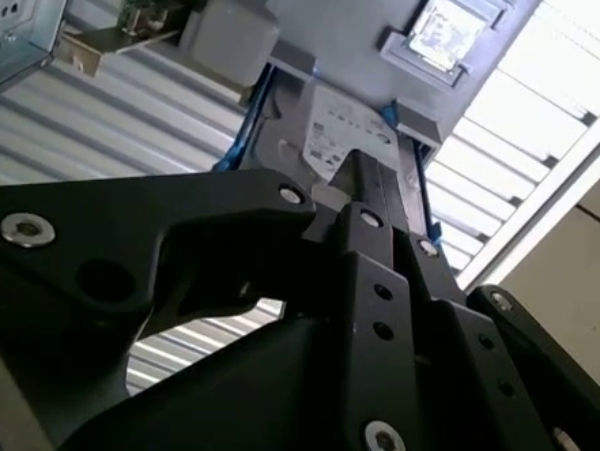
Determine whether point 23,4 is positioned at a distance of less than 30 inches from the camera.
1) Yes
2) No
1
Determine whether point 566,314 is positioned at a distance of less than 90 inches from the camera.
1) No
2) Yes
2
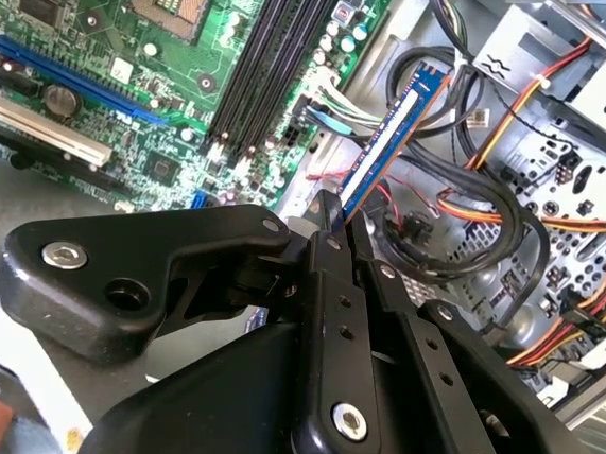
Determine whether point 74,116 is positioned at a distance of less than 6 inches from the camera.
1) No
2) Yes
1
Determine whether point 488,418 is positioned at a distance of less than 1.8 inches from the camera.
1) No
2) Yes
1
